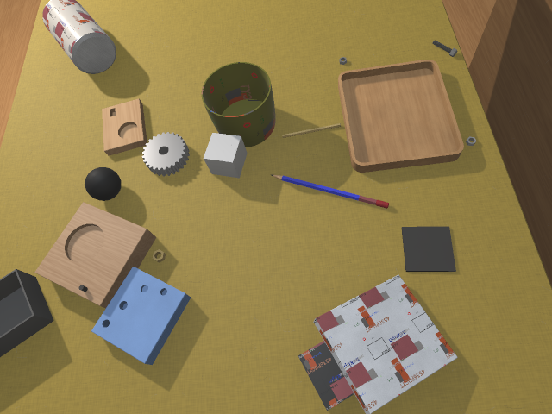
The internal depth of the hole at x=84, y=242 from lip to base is 0.6cm.
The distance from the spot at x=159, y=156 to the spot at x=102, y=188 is 8.1cm.
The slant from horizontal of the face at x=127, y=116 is 0°.
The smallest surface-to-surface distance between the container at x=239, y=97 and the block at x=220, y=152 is 0.4cm.
